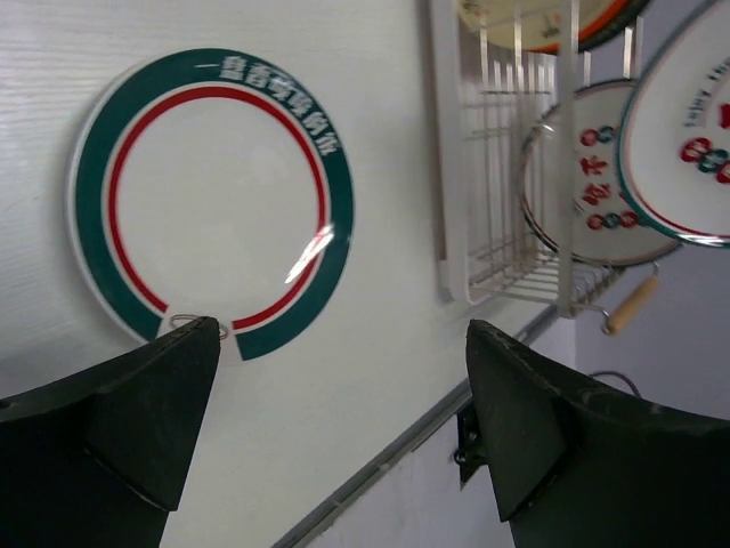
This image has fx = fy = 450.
<question>Camera distance of the spot at pixel [145, 492]?
(A) 0.143 m (B) 0.100 m</question>
<answer>B</answer>
<question>Depth of the spot at pixel [275, 381] from the viewer?
(A) 0.150 m (B) 0.231 m (C) 0.356 m</question>
<answer>C</answer>
<question>depth check: the spot at pixel [142, 275] beyond the spot at pixel [186, 526]?
(A) No (B) Yes</question>
<answer>A</answer>
<question>Quick sanity check: the spot at pixel [471, 303] more than 0.2 m out from the camera?
(A) Yes (B) No</question>
<answer>A</answer>
<question>Tell me the distance from the viewpoint to the spot at pixel [400, 113].
(A) 0.423 m (B) 0.297 m</question>
<answer>A</answer>
<question>Find out if the spot at pixel [419, 147] is farther than 0.3 m from the camera
(A) Yes (B) No</question>
<answer>A</answer>
